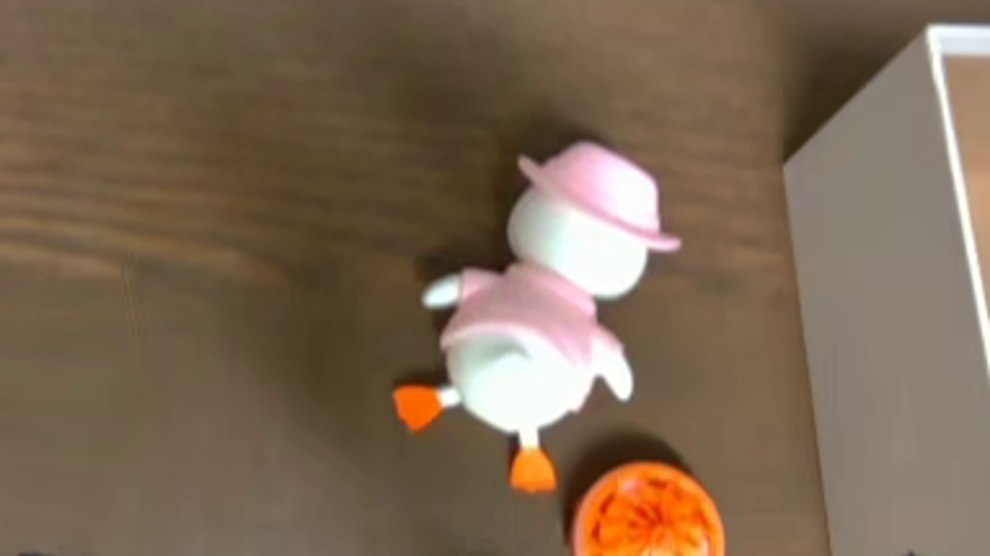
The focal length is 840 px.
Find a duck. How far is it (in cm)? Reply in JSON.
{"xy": [531, 347], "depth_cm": 27.3}
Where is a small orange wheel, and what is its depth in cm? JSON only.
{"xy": [650, 552], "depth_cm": 28.3}
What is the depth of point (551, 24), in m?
0.364
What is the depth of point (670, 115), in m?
0.357
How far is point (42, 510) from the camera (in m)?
0.296
